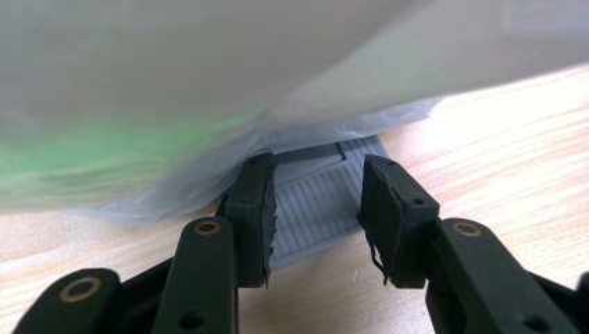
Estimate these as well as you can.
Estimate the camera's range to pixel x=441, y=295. around 6.4 cm
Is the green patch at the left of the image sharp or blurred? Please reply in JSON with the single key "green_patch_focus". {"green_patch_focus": "blurred"}
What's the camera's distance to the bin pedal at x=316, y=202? around 10.5 cm
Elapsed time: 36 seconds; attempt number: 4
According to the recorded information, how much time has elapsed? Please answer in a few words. 36 seconds
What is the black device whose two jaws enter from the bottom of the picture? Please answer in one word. Gripper
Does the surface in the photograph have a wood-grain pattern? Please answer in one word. Yes
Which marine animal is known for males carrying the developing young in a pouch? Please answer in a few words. The seahorse
